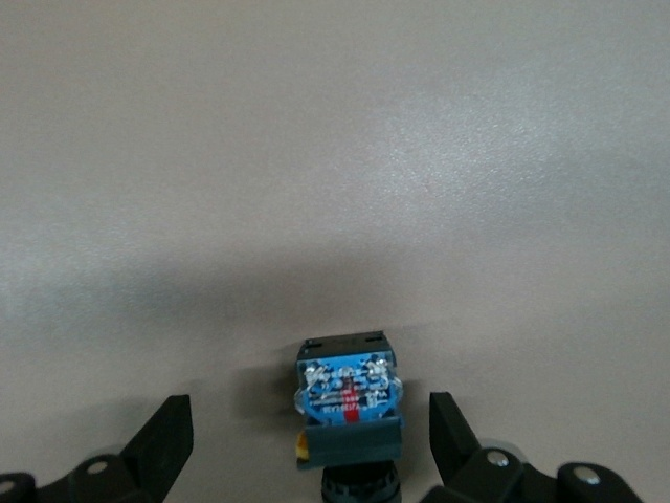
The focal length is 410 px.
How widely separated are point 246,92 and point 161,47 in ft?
0.128

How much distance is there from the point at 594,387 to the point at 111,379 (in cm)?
20.1

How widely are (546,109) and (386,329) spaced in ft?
0.356

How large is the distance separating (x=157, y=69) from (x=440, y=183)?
0.403 ft

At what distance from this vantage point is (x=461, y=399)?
0.167 meters

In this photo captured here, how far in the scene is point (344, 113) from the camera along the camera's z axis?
161mm

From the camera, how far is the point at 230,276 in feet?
0.544

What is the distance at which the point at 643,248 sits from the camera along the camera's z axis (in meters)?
0.162

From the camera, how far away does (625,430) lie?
0.166 metres

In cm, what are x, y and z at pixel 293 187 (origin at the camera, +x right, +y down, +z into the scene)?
(-1.8, -2.7, 16.3)

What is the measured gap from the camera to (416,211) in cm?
16.3

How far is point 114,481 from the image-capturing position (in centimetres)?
9.8

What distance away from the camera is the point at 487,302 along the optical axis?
0.164 m

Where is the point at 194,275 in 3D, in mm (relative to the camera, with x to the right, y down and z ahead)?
(-59, 9, 166)

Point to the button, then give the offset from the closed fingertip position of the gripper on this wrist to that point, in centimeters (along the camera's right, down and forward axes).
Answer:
(347,402), offset (1.4, -0.9, -2.6)
